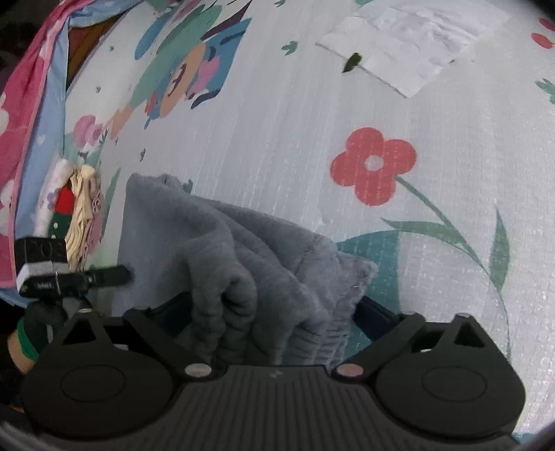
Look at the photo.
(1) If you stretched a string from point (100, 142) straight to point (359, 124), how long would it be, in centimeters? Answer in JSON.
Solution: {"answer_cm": 82.3}
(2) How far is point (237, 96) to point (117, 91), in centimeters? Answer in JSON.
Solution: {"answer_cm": 74.0}
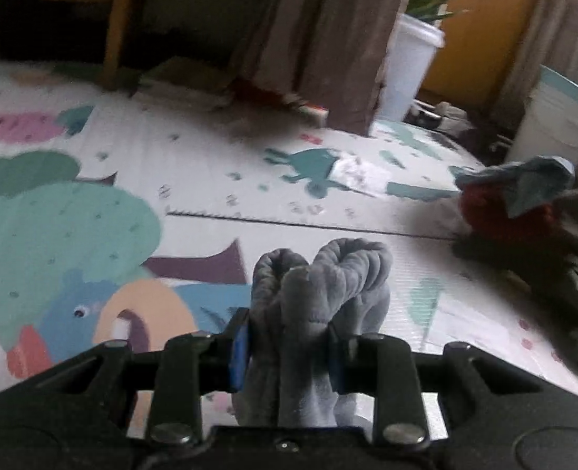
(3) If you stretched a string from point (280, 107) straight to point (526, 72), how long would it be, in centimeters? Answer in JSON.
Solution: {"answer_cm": 136.9}
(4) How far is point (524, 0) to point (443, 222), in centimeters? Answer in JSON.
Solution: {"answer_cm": 153.0}
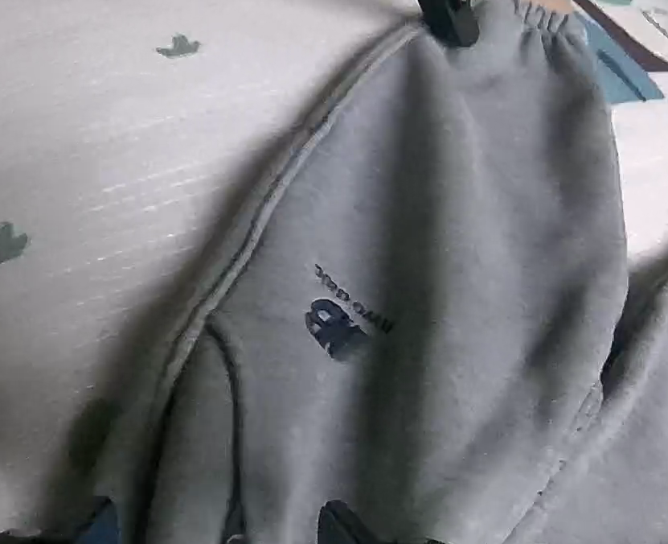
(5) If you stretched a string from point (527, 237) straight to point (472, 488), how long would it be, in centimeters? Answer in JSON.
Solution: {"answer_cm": 12.9}
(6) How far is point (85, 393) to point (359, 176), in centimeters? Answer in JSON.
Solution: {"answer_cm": 15.2}
